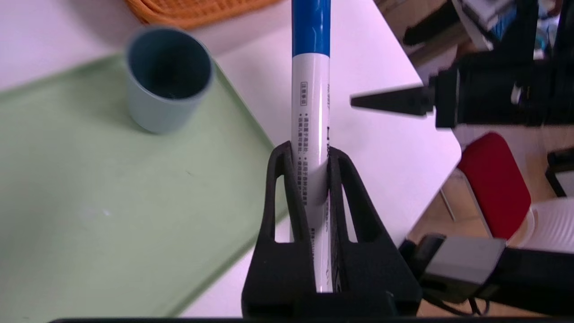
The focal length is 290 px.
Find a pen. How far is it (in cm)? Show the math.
Pixel: (310, 98)
Opposite edges: (291, 146), (328, 145)
Size in pixels = √((328 − 291)² + (146 − 145)²) = 37 px
True size ≈ 1.4 cm
Depth = focal length × true size / size in pixels = 290 × 1.4 / 37 = 11.0 cm
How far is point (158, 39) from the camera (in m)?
0.26
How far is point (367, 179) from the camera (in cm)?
46.4
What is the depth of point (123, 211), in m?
0.29
